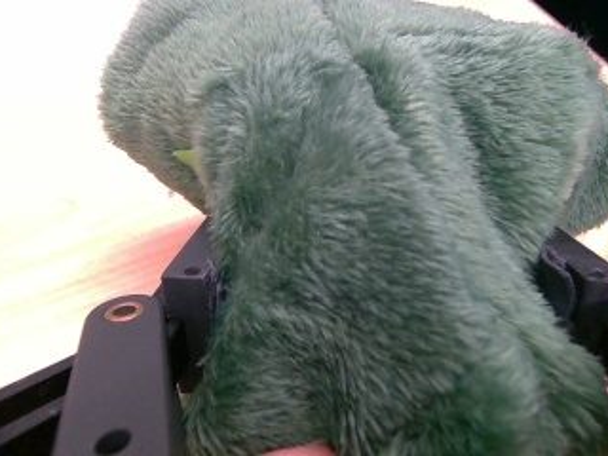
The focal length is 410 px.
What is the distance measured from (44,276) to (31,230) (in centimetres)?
2.1

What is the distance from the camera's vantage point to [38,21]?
23.0 cm

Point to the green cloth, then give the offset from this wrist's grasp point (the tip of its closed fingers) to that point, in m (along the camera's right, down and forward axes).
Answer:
(384, 247), offset (-0.004, -0.004, -0.047)

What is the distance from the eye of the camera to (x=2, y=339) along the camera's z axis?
141 mm

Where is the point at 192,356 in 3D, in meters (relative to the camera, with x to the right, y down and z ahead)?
(-0.021, 0.024, 0.078)

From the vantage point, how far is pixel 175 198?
0.594 ft

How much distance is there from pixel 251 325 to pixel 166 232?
110 millimetres

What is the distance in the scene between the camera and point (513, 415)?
2.25 inches

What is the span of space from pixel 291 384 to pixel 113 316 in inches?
1.30

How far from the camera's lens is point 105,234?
0.167 metres

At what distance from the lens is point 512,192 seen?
0.243 feet

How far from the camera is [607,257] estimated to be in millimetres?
201

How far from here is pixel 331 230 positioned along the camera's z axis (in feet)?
0.225

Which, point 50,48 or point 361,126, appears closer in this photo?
point 361,126

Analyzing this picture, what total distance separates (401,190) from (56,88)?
0.203 metres

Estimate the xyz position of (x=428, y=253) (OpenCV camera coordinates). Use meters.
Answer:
(0.020, 0.004, 0.064)

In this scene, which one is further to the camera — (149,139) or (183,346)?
(149,139)

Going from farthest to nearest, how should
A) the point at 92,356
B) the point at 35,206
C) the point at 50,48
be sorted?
the point at 50,48 → the point at 35,206 → the point at 92,356
